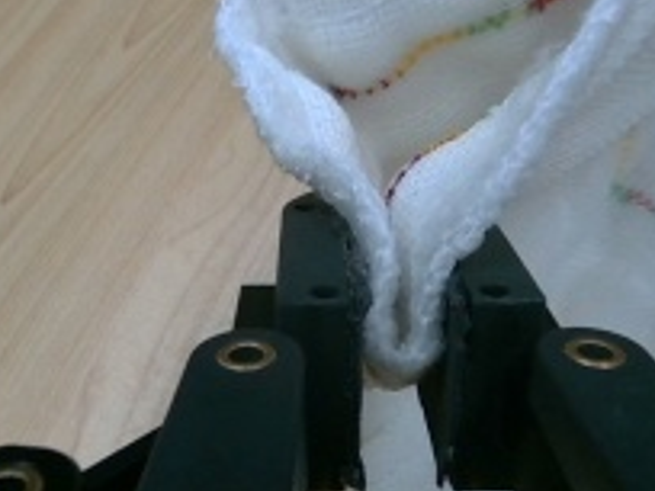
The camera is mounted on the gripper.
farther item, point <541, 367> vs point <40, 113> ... Point <40, 113>.
